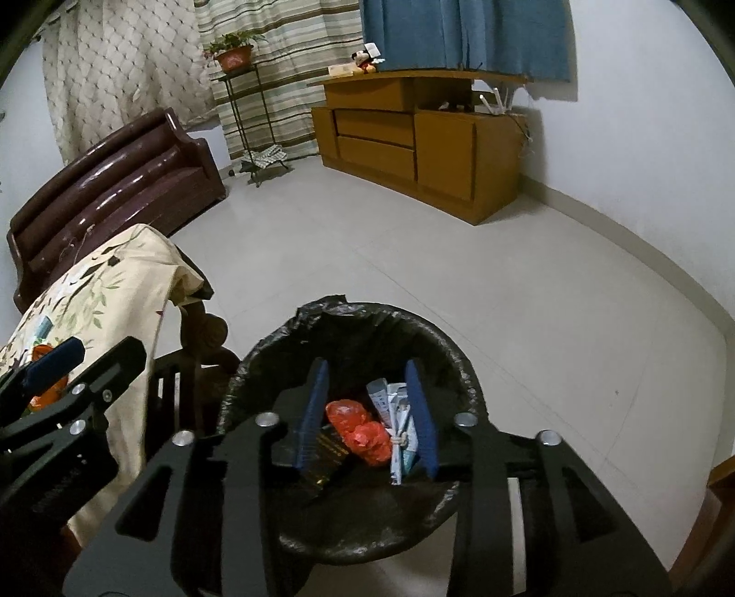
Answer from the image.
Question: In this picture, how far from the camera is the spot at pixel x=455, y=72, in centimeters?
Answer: 81.7 cm

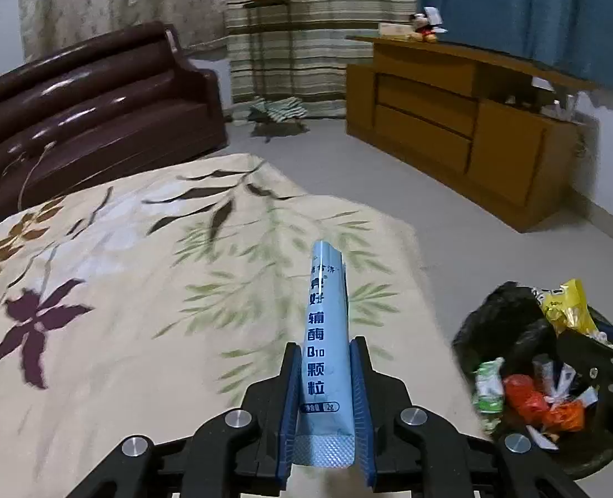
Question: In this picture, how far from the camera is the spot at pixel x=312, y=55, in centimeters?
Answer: 216.4 cm

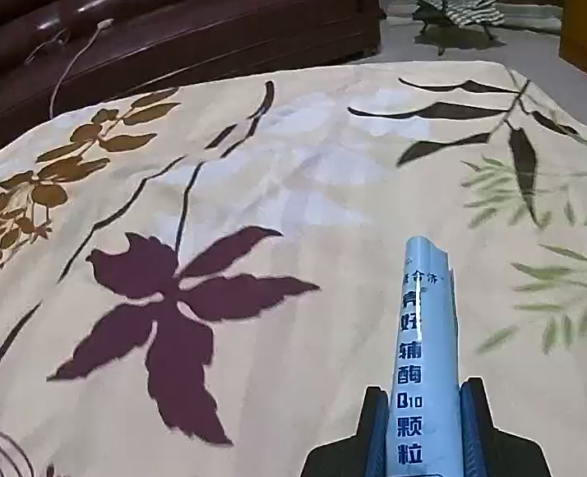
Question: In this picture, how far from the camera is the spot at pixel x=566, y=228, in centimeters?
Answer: 22.5 cm

